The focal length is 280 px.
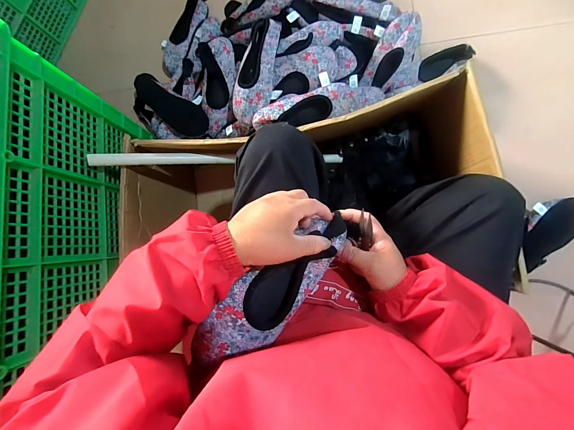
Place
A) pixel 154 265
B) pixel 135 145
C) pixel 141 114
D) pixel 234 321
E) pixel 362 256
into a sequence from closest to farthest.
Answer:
pixel 154 265 → pixel 234 321 → pixel 362 256 → pixel 135 145 → pixel 141 114

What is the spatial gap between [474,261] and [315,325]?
0.28 meters

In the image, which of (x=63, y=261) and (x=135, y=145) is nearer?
(x=63, y=261)

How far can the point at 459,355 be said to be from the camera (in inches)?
13.02

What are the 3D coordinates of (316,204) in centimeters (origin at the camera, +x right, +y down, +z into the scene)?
(3.6, -1.2, 34.2)

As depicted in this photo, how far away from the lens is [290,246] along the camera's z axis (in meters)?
0.30

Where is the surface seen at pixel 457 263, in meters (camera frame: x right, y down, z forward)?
(0.268, 0.076, 0.442)

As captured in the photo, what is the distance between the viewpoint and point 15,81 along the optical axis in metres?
0.44

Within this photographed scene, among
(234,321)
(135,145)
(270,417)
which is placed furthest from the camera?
(135,145)

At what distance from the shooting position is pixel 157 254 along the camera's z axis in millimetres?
283

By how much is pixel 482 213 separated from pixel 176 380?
0.48 m

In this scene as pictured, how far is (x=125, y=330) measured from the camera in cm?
27.7

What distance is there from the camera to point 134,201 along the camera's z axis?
621 mm

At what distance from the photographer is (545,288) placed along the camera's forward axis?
76.1 centimetres

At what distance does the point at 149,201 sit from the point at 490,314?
27.10 inches

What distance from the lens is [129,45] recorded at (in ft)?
3.28

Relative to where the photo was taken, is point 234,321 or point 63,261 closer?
point 234,321

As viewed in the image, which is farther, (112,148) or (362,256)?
(112,148)

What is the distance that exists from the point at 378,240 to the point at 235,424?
0.27m

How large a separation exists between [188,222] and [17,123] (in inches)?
15.15

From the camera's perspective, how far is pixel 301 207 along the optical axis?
32.4 centimetres

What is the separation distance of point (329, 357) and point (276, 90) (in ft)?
2.05

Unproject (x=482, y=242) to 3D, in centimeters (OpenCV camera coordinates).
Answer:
(30.5, 4.3, 44.0)
